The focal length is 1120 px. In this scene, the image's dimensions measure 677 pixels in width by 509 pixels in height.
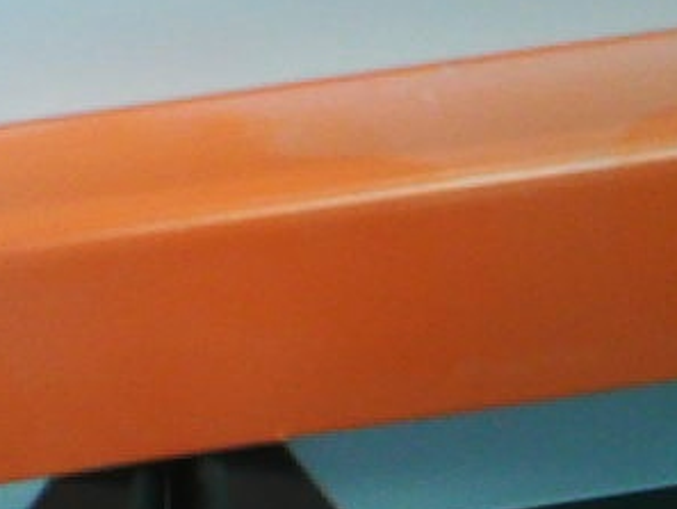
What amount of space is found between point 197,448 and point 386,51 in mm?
48

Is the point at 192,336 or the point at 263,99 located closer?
the point at 192,336

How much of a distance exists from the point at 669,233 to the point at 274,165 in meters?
0.03

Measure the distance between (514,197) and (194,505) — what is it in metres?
0.04

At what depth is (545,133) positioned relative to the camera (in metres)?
0.10

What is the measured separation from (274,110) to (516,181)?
0.03 m

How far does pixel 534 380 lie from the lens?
0.329 feet

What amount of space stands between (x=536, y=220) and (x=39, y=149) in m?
0.05

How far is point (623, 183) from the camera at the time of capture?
0.09m

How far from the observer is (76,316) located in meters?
0.09

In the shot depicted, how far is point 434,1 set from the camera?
0.12 meters

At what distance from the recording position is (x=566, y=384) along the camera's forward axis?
0.332 ft

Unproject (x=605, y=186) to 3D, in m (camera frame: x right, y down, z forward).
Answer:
(0.021, -0.006, 0.094)

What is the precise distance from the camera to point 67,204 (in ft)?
0.31

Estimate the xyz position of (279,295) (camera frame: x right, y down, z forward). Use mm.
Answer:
(-5, 3, 91)

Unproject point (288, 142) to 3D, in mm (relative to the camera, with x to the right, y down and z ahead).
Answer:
(-4, -10, 103)

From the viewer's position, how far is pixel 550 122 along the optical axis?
102mm

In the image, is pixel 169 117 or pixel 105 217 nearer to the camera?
pixel 105 217

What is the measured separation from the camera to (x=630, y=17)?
12.4 centimetres

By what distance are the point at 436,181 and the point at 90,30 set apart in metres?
0.04
